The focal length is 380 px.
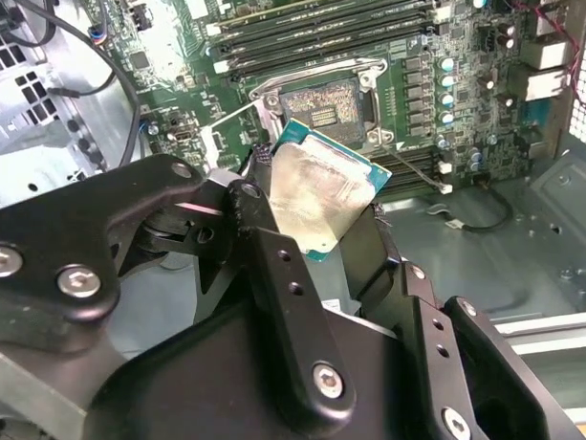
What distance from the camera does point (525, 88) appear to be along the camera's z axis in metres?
0.254

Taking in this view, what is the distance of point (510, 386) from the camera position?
0.090 meters

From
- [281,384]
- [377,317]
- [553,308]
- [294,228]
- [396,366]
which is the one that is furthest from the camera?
[553,308]

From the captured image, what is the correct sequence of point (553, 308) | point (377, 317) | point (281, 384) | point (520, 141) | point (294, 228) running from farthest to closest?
point (520, 141), point (553, 308), point (294, 228), point (377, 317), point (281, 384)

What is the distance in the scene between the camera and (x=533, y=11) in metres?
0.241

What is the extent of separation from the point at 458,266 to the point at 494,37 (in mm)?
157

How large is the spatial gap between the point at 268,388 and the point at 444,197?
0.302 m

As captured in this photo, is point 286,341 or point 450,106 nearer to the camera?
point 286,341

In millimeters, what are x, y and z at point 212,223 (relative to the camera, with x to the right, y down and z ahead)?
(-22, 1, 106)

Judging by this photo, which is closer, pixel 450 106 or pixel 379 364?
pixel 379 364

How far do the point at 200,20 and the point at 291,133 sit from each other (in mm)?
170

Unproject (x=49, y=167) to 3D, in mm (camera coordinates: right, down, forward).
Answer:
(-150, -32, 229)

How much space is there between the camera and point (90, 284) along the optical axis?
2.39 inches

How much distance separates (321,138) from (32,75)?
0.855 feet

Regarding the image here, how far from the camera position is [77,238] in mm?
67

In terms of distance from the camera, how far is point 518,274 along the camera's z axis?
249 mm

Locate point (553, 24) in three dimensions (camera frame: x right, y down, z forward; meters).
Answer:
(0.163, -0.123, 0.237)

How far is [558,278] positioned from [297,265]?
224 millimetres

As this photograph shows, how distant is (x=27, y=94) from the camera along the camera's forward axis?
0.269 meters

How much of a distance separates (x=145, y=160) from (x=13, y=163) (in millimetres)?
185

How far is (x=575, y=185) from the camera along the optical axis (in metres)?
0.241

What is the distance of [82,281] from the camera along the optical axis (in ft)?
0.198

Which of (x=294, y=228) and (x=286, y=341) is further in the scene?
(x=294, y=228)
